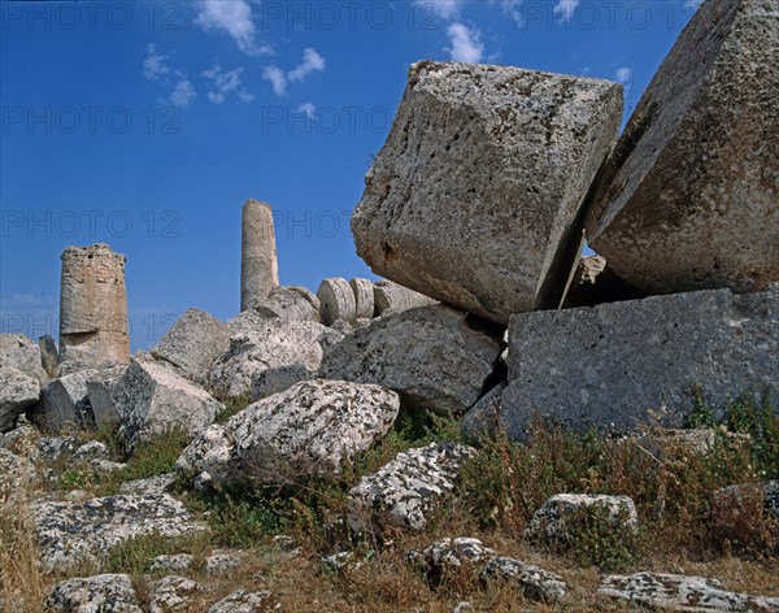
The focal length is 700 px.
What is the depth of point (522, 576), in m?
3.096
